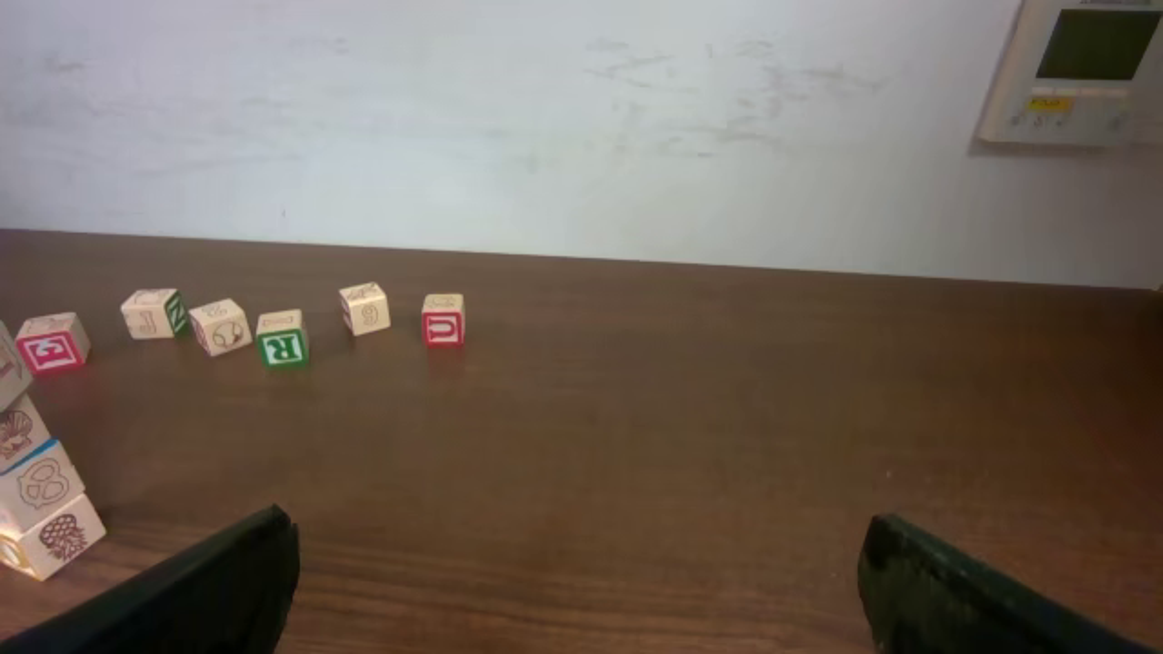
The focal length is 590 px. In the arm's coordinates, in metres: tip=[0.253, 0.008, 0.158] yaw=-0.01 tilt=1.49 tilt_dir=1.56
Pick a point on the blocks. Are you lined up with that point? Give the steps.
Blocks: pixel (442, 322)
Going straight down, the gripper lands: below the image
Error right in the image ≈ -0.104 m
Error up in the image ≈ 0.335 m
Image right, in the arm's axes = (cos(yaw), sin(yaw)) = (cos(-0.01), sin(-0.01)) = (1.000, -0.010)
Image up, in the arm's axes = (-sin(yaw), cos(yaw)) = (0.010, 1.000)
Move = error right * image right + error up * image up = -0.104 * (1.000, -0.010) + 0.335 * (0.010, 1.000) = (-0.101, 0.336) m
New position = tip + move = (0.253, 0.008) + (-0.101, 0.336) = (0.152, 0.344) m
Distance to move = sqrt((-0.101)^2 + 0.336^2) = 0.351 m
Lined up (within 0.02 m)? 0.351 >= 0.02, so no
